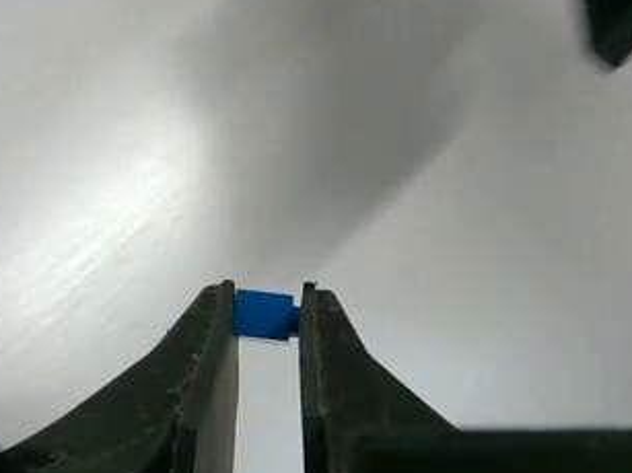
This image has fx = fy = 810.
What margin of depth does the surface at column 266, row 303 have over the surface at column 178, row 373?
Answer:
4.3 centimeters.
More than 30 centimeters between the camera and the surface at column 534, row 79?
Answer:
Yes.
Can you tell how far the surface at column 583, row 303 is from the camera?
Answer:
44.3 centimeters.
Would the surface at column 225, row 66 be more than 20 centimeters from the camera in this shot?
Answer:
Yes.
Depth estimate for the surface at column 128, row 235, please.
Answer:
34.0 centimeters.
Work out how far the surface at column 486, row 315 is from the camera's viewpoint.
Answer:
41.3 centimeters.
